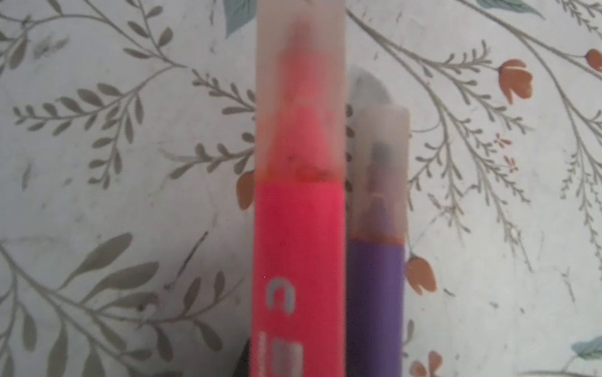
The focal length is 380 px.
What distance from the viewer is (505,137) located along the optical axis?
0.13m

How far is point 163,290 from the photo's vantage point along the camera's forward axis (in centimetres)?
9.9

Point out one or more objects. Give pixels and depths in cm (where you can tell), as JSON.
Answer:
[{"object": "pale translucent cap", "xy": [299, 67]}, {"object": "capped purple pen", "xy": [376, 301], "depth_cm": 10.3}, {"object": "pink-red pen", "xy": [299, 271]}]

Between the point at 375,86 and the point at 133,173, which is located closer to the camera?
the point at 133,173

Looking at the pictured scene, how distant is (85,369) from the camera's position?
3.67 inches

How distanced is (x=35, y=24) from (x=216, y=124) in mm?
53

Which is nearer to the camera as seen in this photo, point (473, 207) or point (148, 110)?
point (148, 110)

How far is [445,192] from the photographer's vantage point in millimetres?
123

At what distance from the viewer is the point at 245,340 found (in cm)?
10.3

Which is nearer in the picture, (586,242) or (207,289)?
(207,289)

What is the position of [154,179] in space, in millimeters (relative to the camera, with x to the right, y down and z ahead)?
(-39, -2, 99)

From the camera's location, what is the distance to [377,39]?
0.395 feet

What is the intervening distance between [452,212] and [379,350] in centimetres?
4.8

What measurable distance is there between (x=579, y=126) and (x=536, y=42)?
0.108 ft

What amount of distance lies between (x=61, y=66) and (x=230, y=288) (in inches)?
2.77

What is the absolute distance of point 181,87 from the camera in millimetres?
102

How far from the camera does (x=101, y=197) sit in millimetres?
96

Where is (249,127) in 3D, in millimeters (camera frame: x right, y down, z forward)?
(-15, -17, 107)
